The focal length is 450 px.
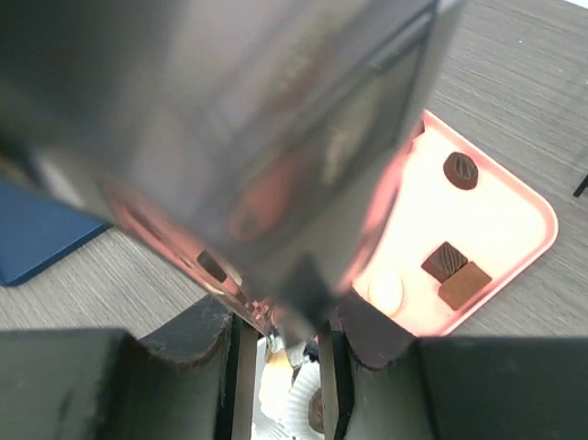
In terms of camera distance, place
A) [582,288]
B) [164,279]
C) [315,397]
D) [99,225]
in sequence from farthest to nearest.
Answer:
[99,225] → [164,279] → [582,288] → [315,397]

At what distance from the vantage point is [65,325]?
374 mm

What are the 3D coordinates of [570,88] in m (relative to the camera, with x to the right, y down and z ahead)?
(0.274, -0.130, 0.432)

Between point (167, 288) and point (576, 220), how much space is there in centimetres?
34.6

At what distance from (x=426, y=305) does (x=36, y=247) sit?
35.6 cm

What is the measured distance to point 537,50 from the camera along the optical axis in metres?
0.464

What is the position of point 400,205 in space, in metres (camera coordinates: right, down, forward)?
(0.093, -0.013, 0.388)

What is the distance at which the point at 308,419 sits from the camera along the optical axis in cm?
28.5

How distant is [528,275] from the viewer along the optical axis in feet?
1.124

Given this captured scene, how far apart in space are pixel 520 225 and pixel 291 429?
0.242 meters

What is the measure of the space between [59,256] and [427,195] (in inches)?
13.26

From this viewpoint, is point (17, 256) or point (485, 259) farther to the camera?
point (17, 256)

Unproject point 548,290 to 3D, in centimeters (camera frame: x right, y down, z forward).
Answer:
(19.5, 5.4, 33.5)

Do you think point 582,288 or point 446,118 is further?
point 446,118

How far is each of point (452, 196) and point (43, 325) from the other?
0.369 metres

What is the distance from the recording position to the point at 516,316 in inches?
12.92

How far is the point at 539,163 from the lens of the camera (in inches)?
15.48

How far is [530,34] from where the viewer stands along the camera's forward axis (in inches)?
18.82

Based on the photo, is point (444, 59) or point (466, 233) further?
point (444, 59)

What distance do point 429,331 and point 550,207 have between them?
0.475 feet

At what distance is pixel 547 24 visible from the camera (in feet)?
1.584

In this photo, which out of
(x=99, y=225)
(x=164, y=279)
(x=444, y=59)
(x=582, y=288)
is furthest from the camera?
(x=444, y=59)

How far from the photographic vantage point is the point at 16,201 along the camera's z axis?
17.77 inches
